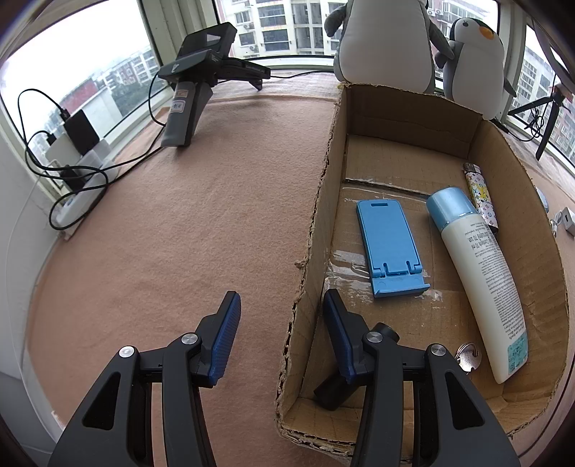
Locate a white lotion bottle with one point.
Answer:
(482, 280)

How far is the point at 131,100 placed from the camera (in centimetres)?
31.7

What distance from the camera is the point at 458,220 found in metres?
0.115

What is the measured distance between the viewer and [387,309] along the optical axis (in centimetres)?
11.8

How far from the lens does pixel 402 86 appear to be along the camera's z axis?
0.832 feet

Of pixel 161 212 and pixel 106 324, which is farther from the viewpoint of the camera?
pixel 161 212

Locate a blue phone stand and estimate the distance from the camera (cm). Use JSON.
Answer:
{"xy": [390, 244], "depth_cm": 13.5}

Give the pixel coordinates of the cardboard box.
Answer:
[521,223]

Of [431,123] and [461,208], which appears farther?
[431,123]

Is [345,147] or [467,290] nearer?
[467,290]

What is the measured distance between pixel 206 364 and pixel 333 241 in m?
0.113

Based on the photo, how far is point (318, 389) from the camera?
94 mm

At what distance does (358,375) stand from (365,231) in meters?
0.101

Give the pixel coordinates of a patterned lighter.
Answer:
(480,194)

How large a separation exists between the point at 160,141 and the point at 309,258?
0.317 m

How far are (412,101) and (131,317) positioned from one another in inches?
12.65

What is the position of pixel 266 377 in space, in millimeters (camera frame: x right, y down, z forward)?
(-10, 81, 111)

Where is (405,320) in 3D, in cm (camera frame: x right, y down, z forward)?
(7.3, 5.0, 11.2)

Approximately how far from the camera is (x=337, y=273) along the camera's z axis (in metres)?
0.136

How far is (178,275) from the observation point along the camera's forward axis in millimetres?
153

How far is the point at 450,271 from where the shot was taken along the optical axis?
0.403 ft
